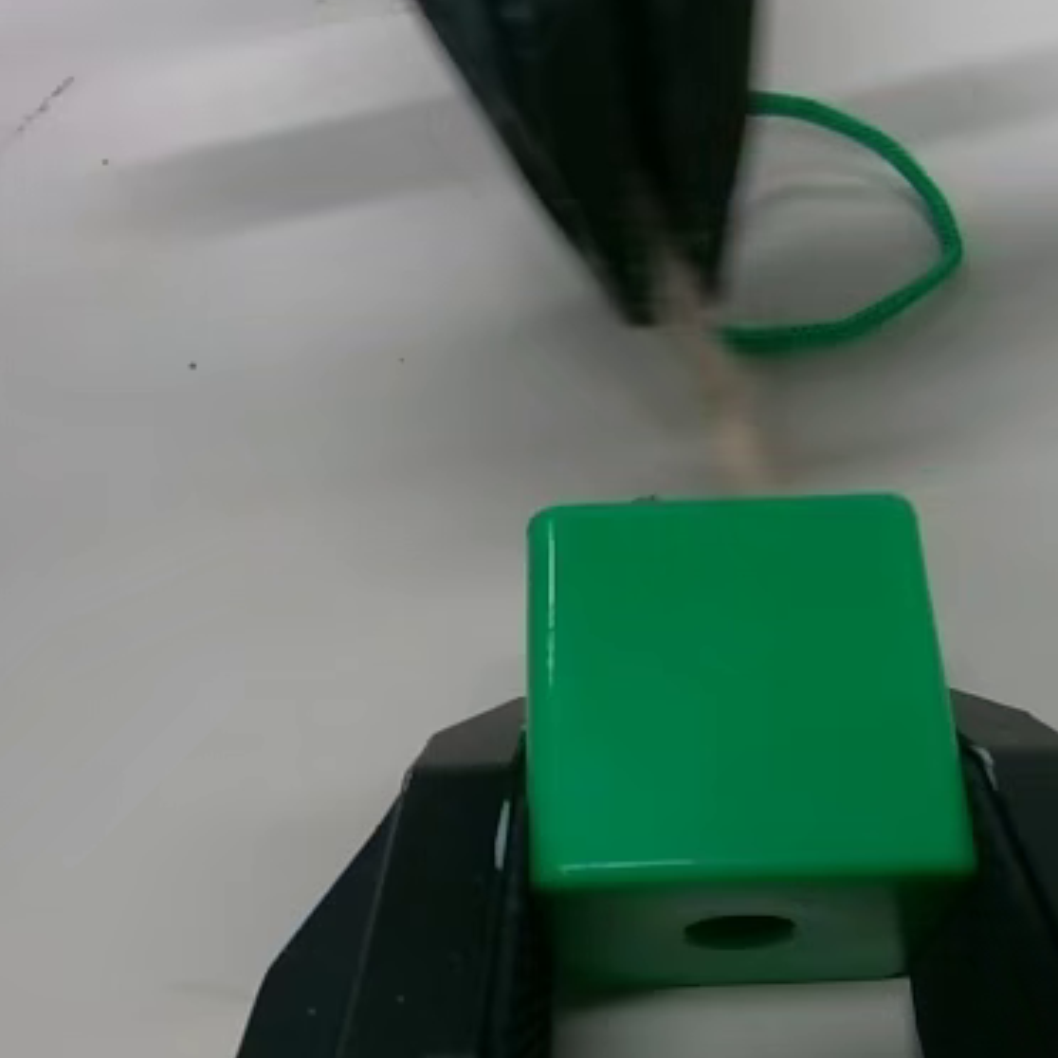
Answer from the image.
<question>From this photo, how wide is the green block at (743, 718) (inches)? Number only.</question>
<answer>1.0</answer>
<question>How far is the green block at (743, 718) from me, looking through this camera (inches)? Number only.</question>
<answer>2.7</answer>
